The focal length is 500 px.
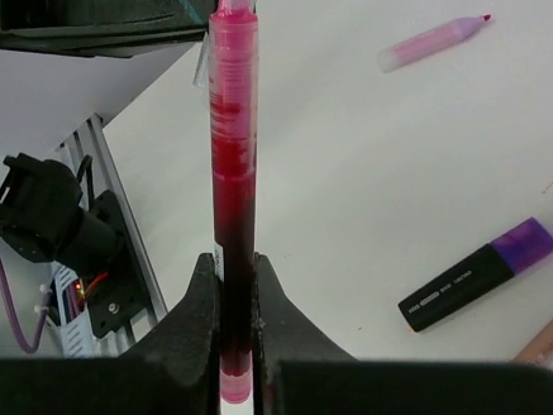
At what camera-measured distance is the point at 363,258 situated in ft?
1.281

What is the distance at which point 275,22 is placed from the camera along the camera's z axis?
63.2 cm

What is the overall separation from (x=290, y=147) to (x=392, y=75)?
11.9 centimetres

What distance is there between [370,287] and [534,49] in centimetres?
23.6

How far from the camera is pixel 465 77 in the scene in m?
0.430

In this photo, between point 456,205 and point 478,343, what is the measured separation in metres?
0.104

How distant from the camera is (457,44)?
17.88 inches

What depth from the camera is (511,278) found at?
1.073 feet

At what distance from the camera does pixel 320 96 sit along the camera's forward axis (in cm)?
51.3

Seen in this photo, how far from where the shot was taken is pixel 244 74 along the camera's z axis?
9.2cm

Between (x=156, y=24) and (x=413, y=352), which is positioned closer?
(x=156, y=24)

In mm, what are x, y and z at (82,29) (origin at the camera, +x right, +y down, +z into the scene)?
(-58, -53, 143)

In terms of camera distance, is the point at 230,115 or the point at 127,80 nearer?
the point at 230,115

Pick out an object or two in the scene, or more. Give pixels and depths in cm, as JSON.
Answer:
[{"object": "pink pen", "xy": [432, 39], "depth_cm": 46.0}, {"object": "red pen", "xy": [234, 136], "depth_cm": 9.9}]

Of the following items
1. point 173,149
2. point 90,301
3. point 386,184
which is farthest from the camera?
point 173,149

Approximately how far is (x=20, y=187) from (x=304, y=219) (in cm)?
26.4

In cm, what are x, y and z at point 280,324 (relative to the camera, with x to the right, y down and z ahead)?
(0.1, 2.2, 9.4)

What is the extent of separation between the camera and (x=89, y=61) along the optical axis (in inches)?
28.34
